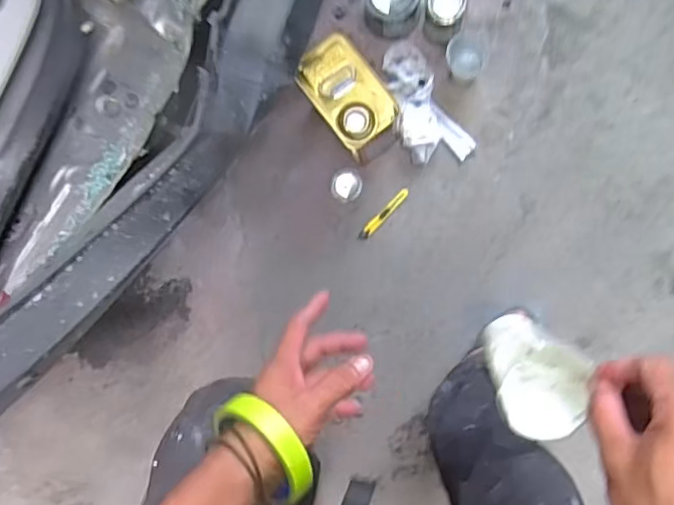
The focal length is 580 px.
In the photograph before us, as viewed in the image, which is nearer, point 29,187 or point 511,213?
point 29,187

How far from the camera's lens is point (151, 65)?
27.20 inches

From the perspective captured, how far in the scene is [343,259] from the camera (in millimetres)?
1110

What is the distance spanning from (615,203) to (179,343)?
87.0cm

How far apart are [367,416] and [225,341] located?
1.014ft

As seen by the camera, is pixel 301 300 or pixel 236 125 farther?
pixel 301 300

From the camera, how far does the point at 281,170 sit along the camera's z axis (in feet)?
3.60

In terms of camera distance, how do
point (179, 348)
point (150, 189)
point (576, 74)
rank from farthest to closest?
point (179, 348) > point (576, 74) > point (150, 189)

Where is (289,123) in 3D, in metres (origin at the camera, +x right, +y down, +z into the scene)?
(-0.087, -0.238, 1.076)

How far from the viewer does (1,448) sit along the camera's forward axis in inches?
46.79

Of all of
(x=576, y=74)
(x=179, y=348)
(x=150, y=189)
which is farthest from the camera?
(x=179, y=348)

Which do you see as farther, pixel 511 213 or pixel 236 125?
pixel 511 213

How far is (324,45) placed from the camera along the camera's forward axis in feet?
2.81

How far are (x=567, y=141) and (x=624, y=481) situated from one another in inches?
31.85

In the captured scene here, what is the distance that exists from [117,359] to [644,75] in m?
1.12

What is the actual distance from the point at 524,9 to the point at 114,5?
2.267 ft

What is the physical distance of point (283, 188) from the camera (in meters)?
1.10

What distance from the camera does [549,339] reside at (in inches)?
42.55

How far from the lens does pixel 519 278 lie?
3.540 feet

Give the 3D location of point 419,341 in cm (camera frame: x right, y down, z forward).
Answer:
(15.8, 17.1, 110.4)

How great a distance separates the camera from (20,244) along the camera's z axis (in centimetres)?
69.6

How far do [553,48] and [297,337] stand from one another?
797 mm

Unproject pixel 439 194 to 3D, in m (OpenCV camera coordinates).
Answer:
(0.189, -0.107, 1.064)
